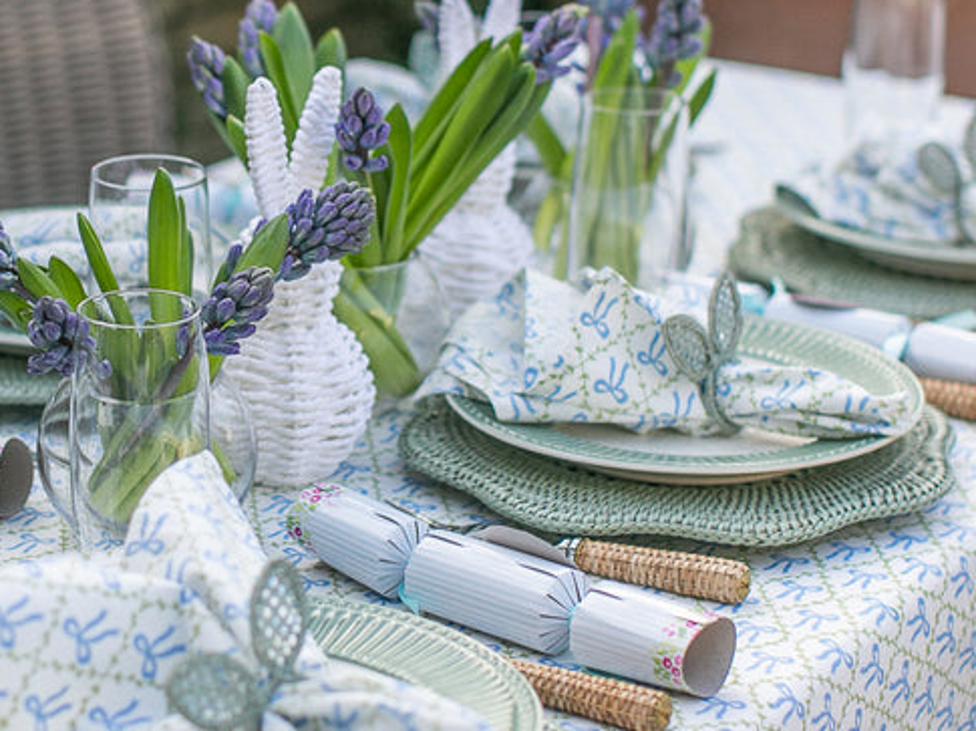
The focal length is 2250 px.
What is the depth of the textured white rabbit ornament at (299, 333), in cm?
117.7
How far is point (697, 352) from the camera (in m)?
1.190
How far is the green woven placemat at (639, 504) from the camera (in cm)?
115.3
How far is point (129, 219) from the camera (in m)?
1.317
